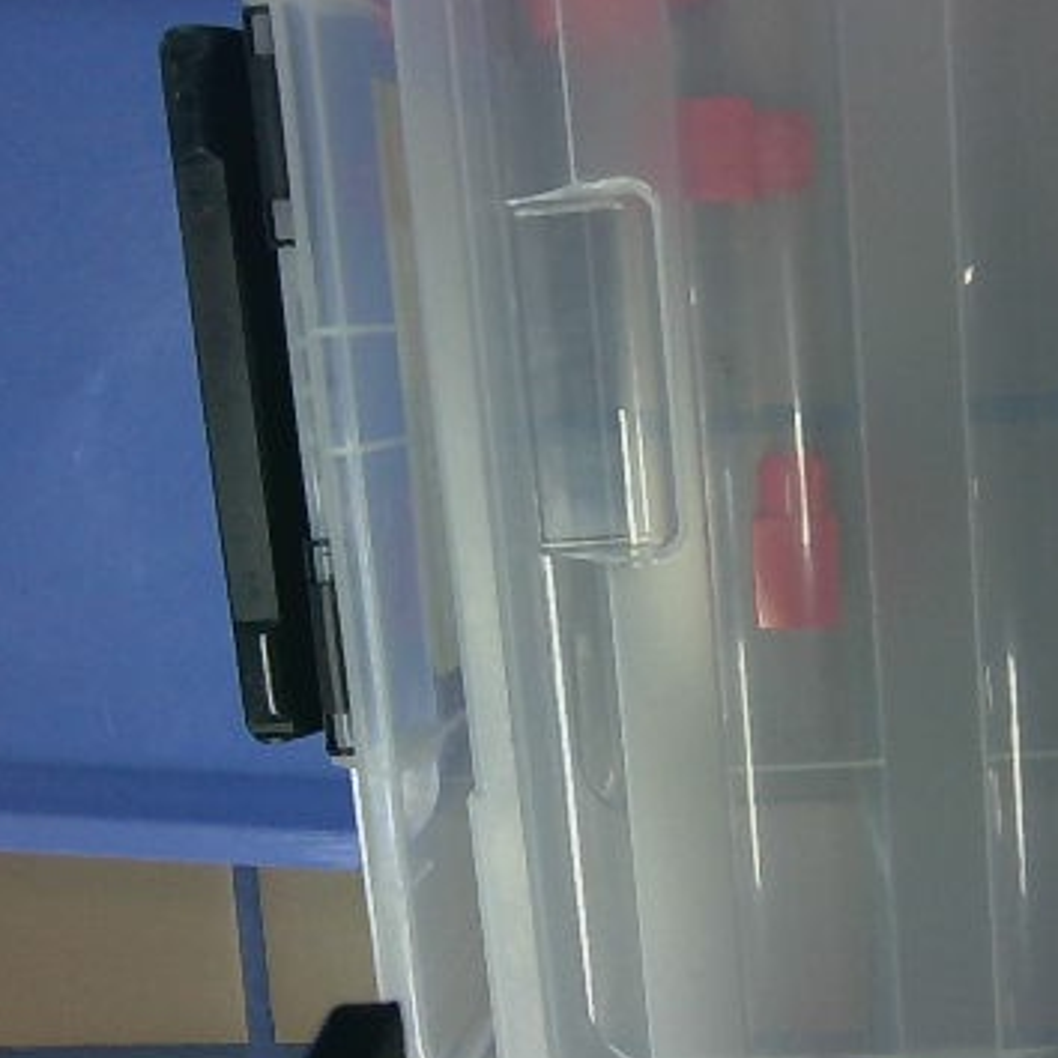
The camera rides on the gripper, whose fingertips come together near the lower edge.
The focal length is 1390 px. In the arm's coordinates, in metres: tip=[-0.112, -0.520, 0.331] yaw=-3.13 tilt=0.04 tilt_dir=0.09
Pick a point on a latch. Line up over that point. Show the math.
Latch: pixel (243, 372)
Where the gripper would land: (796, 582)
Error right in the image: about -0.134 m
Error up in the image: about 0.078 m
Image right, in the arm's axes = (cos(yaw), sin(yaw)) = (cos(-3.13), sin(-3.13)) = (-1.000, -0.012)
Image up, in the arm's axes = (-sin(yaw), cos(yaw)) = (0.012, -1.000)
Move = error right * image right + error up * image up = -0.134 * (-1.000, -0.012) + 0.078 * (0.012, -1.000) = (0.135, -0.076) m
New position = tip + move = (-0.112, -0.520) + (0.135, -0.076) = (0.023, -0.596) m
Length of the move = sqrt(0.135^2 + (-0.076)^2) = 0.155 m
Lined up before moving (within 0.02 m)? 0.155 >= 0.02, so no
